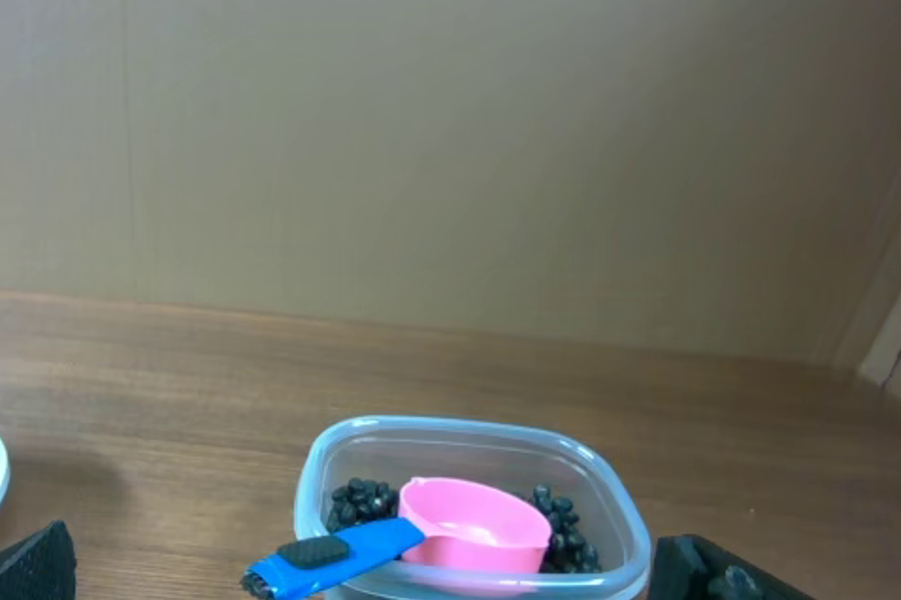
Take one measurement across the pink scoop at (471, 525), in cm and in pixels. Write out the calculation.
Physical span ≈ 7.1 cm
Edges: (409, 519), (551, 533)
Apparent span = √((551 − 409)² + (533 − 519)²) = 143 px
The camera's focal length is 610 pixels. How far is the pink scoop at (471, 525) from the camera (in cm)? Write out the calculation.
Distance from the camera = focal length × physical span / apparent span = 610 × 7.1 / 143 = 30.3 cm
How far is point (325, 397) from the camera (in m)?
0.498
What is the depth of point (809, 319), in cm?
64.0
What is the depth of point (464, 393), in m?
0.528
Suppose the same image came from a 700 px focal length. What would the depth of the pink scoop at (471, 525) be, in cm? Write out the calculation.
Distance from the camera = focal length × physical span / apparent span = 700 × 7.1 / 143 = 34.8 cm
